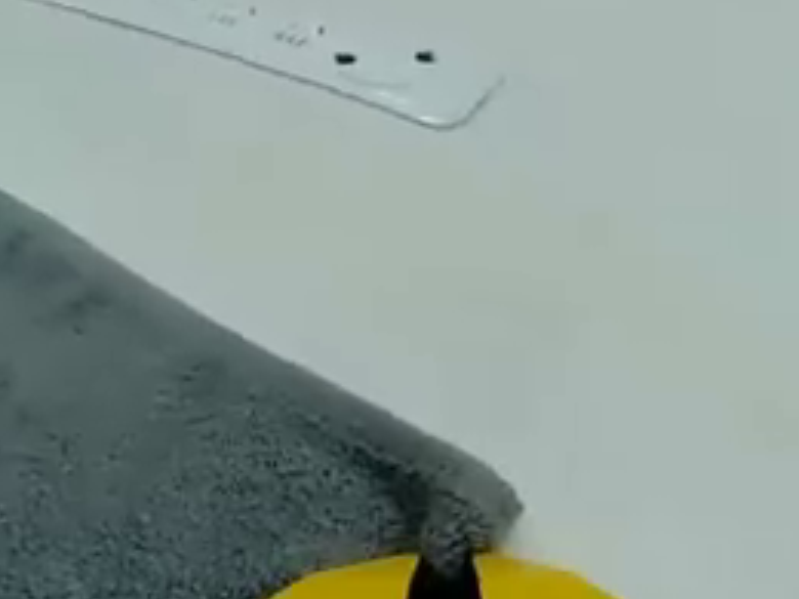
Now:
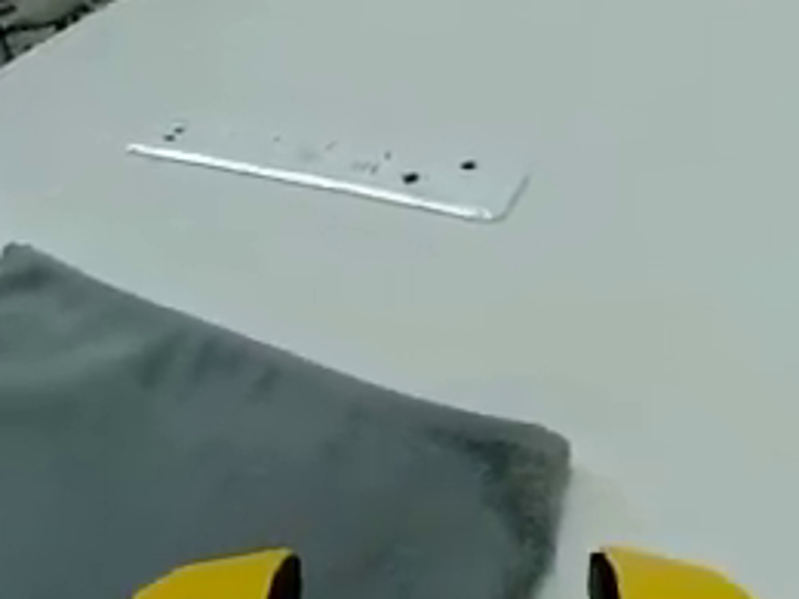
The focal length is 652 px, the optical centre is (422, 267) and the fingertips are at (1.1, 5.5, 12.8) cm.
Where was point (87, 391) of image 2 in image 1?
out of view
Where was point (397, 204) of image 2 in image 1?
[330, 90]
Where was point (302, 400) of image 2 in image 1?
[130, 336]
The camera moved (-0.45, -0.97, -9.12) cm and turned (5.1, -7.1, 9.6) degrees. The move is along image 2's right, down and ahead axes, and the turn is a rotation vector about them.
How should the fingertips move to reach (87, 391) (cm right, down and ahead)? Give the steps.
Same point in image 1: out of view, so can't triangulate
Depth by eye ≈ 27.1 cm
Right of the camera ≈ -15.6 cm
Down from the camera ≈ 5.8 cm
Offset = (right, down, depth) - fingertips = (-15.6, 5.8, 27.1) - (1.1, 5.5, 12.8) = (-16.7, 0.3, 14.3) cm
Is that point where the fingertips would close? no
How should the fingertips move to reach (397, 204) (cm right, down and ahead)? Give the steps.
Same point in image 1: (330, 90)
Lens distortion: too large to triangulate
Depth by eye ≈ 34.9 cm
Right of the camera = (x - centre x) * depth / focal length = (397 - 422) * 34.9 / 652 = -1.3 cm
Down from the camera = (y - centre y) * depth / focal length = (204 - 267) * 34.9 / 652 = -3.4 cm
Offset = (right, down, depth) - fingertips = (-1.3, -3.4, 34.9) - (1.1, 5.5, 12.8) = (-2.4, -8.9, 22.1) cm
Is that point where the fingertips would close? no
